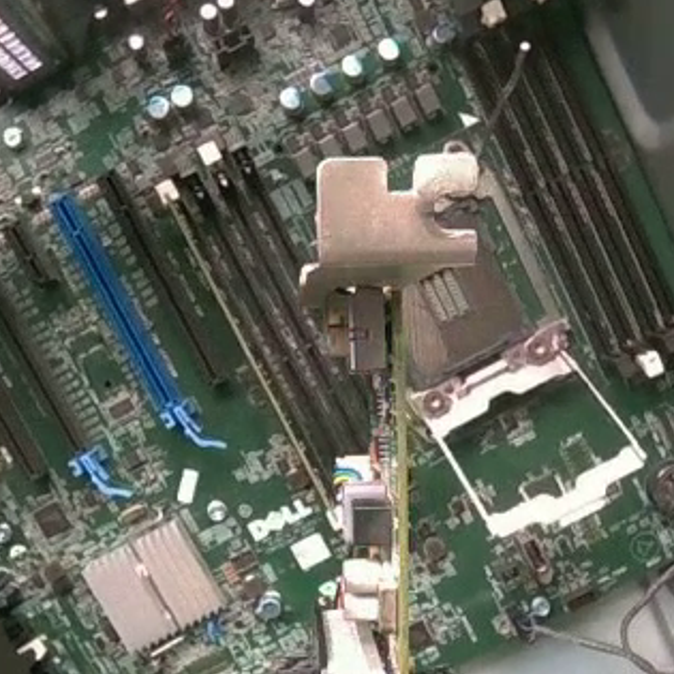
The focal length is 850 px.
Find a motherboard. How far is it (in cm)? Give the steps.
Position in the image: (88, 364)
Opposite edges: (111, 26), (481, 657)
Apparent size = √((481 - 111)² + (657 - 26)²) = 731 px
Real size ≈ 29.2 cm
Depth = focal length · real size / apparent size = 850 · 29.2 / 731 = 34.0 cm
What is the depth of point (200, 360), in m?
0.33
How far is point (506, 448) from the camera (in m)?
0.34
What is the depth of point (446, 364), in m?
0.34
